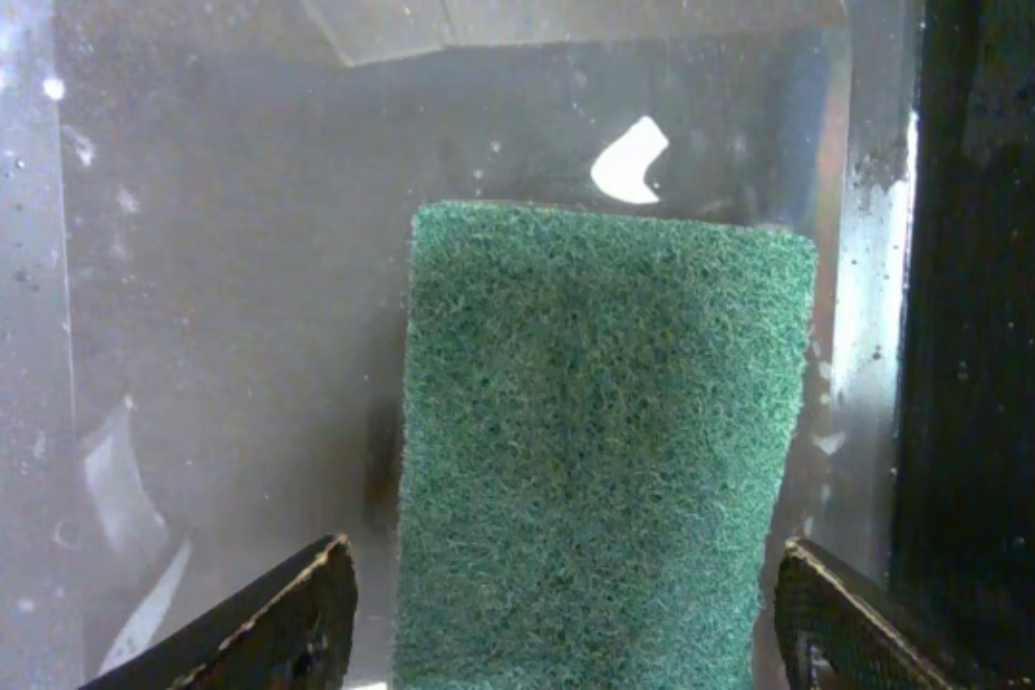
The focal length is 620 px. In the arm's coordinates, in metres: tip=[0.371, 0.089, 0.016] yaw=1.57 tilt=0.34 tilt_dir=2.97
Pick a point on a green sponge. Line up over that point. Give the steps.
Green sponge: pixel (610, 326)
Where the gripper would land: (562, 570)
Gap right in the picture ≈ 0.006 m
Gap up in the picture ≈ 0.038 m
Picture right, in the arm's axes = (cos(yaw), sin(yaw)) = (cos(1.57), sin(1.57)) = (0.001, 1.000)
Picture up, in the arm's axes = (-sin(yaw), cos(yaw)) = (-1.000, 0.001)
Move = gap right · picture right + gap up · picture up = 0.006 · (0.001, 1.000) + 0.038 · (-1.000, 0.001) = (-0.038, 0.006) m
Goal = tip + move = (0.371, 0.089) + (-0.038, 0.006) = (0.333, 0.095) m
Length of the move = √((-0.038)² + 0.006²) = 0.038 m
Already lined up (within 0.02 m)? 0.038 ≥ 0.02, so no
